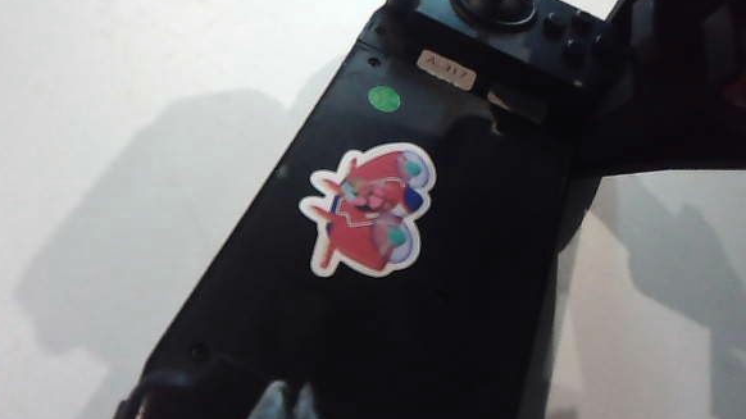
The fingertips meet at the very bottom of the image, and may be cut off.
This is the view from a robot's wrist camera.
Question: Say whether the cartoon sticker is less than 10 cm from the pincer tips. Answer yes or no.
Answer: yes

